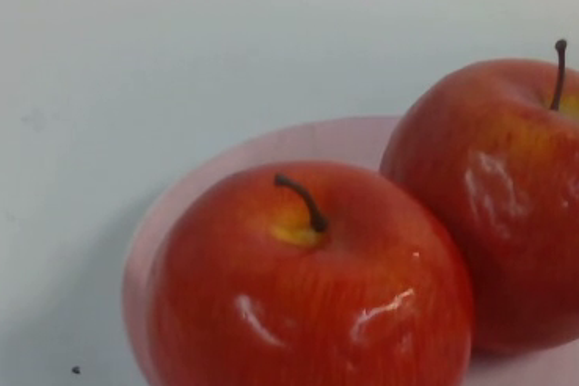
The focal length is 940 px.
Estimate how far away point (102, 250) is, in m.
0.327
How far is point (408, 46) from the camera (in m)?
0.429
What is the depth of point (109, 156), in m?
0.369
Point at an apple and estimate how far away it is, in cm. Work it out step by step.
Location: (309, 309)
Edges: (148, 325), (471, 325)
Apparent size = 471 - 148 = 323 px
Physical size ≈ 7.5 cm
Distance from the camera = focal length * physical size / apparent size = 940 * 7.5 / 323 = 21.8 cm
